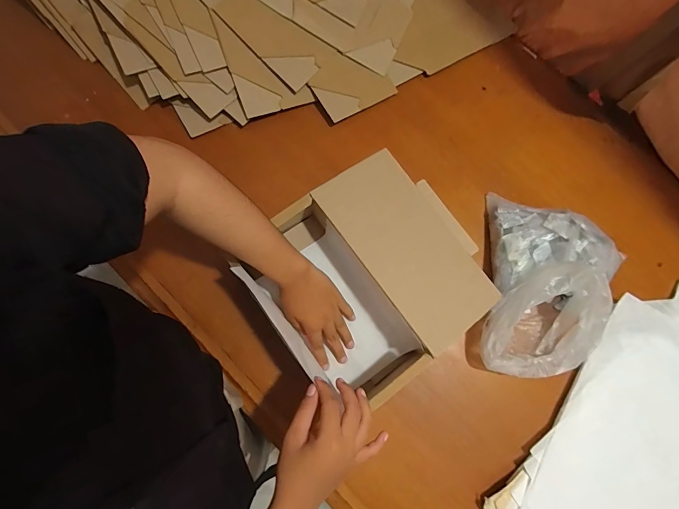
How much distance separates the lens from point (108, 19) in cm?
55.3

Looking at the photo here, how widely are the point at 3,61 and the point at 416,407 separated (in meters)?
0.987

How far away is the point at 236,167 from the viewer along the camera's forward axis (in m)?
0.596

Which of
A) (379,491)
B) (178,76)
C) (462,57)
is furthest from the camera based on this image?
(462,57)

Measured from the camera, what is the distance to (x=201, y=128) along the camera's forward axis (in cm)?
58.6

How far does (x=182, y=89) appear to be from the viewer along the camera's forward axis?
56.6 centimetres

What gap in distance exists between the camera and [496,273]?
539mm

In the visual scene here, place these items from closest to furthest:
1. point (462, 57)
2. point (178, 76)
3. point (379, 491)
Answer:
point (379, 491) → point (178, 76) → point (462, 57)

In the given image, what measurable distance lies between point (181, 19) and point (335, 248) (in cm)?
42.7

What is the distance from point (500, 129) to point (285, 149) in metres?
0.372

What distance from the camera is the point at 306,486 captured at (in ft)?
1.108

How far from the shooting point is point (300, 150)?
59.8 cm

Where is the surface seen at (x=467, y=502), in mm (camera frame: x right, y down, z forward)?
(178, 346, 491)

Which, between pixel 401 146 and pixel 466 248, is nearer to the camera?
pixel 466 248

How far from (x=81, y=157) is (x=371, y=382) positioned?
0.431 m

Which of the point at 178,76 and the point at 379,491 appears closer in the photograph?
the point at 379,491

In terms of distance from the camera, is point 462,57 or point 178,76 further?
point 462,57

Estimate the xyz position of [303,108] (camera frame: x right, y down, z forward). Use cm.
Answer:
(-6.1, -24.8, 59.5)

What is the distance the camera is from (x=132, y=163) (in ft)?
0.883

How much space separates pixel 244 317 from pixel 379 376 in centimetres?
22.4

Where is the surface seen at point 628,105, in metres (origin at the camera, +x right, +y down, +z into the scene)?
(0.463, -0.239, 0.565)

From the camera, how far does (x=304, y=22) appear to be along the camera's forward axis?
0.575m

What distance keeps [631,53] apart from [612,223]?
0.837ft
